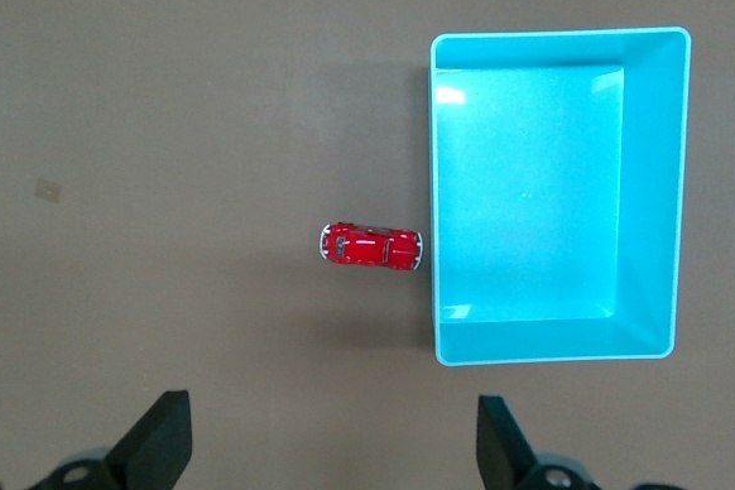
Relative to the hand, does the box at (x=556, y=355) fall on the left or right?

Easy: right.

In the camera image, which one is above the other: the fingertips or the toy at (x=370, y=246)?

The toy at (x=370, y=246) appears above the fingertips in the camera image.

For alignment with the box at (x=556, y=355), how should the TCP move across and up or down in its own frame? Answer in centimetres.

You'd move 20.4cm to the right and 10.8cm down.

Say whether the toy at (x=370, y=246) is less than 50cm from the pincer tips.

Yes.

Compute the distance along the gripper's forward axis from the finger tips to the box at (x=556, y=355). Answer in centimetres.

Something like 32.2cm.

